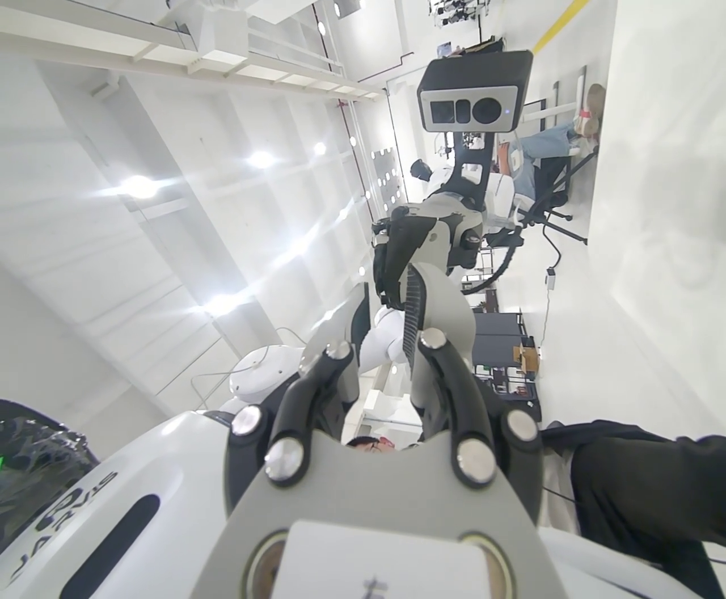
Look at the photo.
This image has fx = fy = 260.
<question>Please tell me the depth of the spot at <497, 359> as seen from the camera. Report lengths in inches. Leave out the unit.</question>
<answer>163.6</answer>
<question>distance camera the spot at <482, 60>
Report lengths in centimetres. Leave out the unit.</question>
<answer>16.3</answer>
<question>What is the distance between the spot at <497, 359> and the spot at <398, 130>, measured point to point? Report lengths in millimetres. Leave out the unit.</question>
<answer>5853</answer>
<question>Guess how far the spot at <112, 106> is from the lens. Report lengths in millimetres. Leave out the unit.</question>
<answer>3578</answer>
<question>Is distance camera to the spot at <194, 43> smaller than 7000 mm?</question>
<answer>Yes.</answer>
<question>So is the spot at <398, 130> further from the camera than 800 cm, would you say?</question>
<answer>No.</answer>
